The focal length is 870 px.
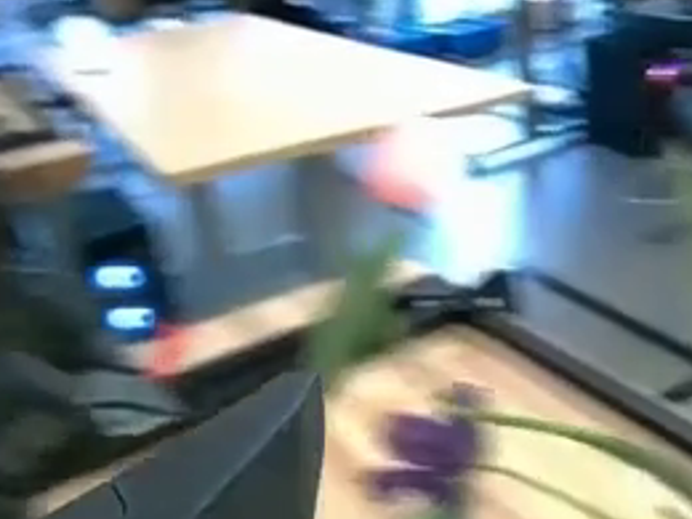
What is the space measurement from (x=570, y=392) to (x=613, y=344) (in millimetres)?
1669

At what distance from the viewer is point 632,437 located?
632 millimetres

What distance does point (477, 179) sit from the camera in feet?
11.976

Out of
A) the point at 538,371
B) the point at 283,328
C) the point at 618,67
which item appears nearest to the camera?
the point at 538,371

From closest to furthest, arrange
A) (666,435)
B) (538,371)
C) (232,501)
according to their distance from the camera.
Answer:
(232,501)
(666,435)
(538,371)

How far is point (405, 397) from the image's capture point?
0.742 meters

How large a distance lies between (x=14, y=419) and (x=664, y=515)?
0.487 meters

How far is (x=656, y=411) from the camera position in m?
0.640

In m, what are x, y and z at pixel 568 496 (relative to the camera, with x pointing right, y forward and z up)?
(0.157, 0.590, -0.167)

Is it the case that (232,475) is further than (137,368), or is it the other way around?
(137,368)

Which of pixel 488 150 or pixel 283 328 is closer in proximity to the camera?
pixel 283 328

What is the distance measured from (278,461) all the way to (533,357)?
27.35 inches

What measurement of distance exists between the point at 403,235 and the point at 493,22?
491.6cm

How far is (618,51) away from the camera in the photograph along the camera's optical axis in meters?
3.536

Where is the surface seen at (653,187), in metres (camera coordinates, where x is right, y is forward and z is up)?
(1.214, 3.276, 0.284)

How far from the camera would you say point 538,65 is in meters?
3.933

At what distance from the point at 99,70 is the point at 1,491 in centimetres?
189.3

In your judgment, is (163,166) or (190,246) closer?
(163,166)

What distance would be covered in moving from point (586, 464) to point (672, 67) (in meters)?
3.226

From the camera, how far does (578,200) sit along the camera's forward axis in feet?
10.673

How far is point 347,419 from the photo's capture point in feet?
2.390

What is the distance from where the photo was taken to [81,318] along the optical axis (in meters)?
0.684

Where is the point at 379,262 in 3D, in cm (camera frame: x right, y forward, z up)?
(1.7, 40.4, -0.1)
